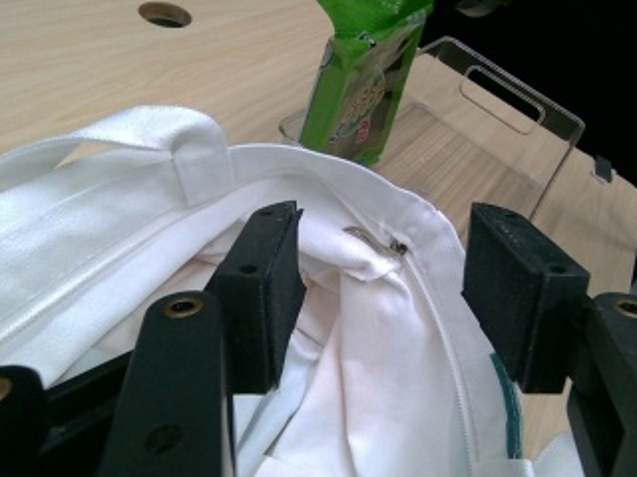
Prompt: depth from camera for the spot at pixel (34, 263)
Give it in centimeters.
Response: About 17 centimeters

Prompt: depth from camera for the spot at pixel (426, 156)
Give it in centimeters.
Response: About 41 centimeters

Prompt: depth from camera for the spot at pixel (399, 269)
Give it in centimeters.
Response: About 22 centimeters

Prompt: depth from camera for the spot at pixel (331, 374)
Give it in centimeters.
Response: About 23 centimeters

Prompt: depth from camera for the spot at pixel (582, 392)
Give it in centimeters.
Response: About 7 centimeters

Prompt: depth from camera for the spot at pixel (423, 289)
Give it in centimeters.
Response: About 21 centimeters

